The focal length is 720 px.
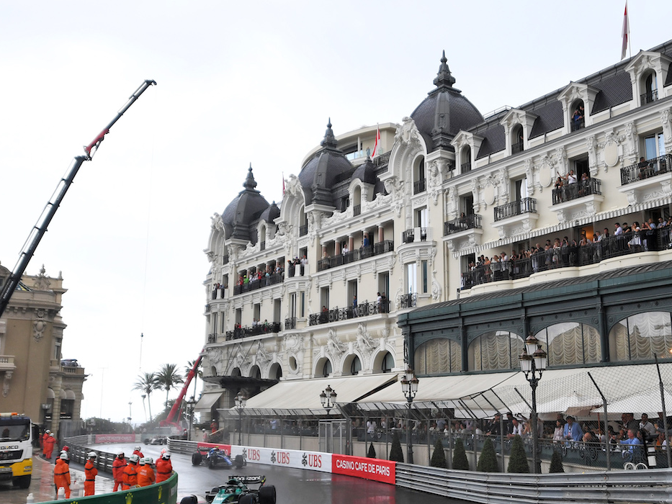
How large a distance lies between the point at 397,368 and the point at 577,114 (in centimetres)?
1544

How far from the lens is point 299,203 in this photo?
51.2m

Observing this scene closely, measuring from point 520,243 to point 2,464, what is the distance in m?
22.8

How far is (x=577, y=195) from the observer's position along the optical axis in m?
29.8

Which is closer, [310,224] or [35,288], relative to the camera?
[310,224]

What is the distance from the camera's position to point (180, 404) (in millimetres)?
78144

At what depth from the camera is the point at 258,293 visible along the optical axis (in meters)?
53.5

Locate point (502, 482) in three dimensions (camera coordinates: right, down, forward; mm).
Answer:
(4497, 6240, 19372)

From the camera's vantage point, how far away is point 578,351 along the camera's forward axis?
2684 centimetres

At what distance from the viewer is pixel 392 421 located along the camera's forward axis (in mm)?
30872

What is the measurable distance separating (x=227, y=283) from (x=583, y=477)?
45413 millimetres

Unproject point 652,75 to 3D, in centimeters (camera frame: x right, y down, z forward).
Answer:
(1260, -702, 2876)

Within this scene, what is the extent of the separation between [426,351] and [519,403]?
31.1ft

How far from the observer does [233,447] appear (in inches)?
1581

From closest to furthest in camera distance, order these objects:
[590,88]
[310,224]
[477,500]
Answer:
[477,500], [590,88], [310,224]

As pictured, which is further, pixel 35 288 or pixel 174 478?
pixel 35 288

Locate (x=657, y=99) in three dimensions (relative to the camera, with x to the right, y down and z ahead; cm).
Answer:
(1237, -589, 2785)

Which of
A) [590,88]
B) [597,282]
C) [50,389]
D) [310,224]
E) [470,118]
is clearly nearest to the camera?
[597,282]

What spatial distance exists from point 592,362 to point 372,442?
9.93m

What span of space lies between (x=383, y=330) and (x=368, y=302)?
206 cm

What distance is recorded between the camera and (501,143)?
1391 inches

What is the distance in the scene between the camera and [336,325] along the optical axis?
43110 mm

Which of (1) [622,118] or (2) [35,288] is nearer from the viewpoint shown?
(1) [622,118]
